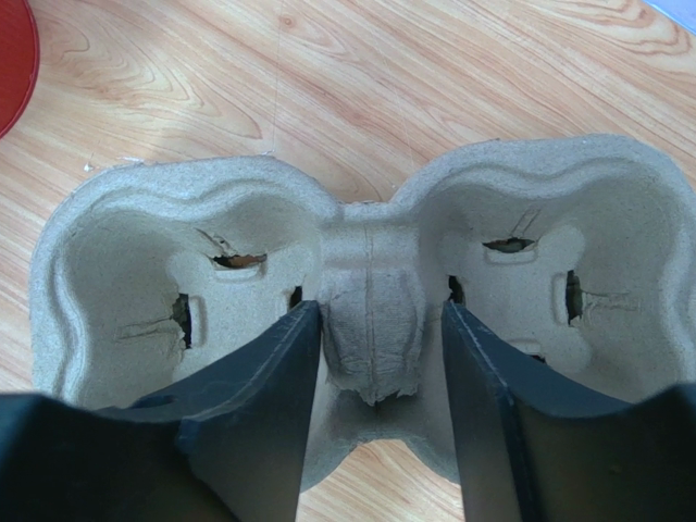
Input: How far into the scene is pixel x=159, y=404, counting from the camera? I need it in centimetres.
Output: 7.4
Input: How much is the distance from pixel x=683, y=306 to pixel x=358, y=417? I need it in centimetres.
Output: 10.7
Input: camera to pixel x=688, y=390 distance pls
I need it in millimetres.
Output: 33
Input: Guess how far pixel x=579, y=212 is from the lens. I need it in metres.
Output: 0.162
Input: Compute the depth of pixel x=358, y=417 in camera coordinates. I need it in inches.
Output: 5.8
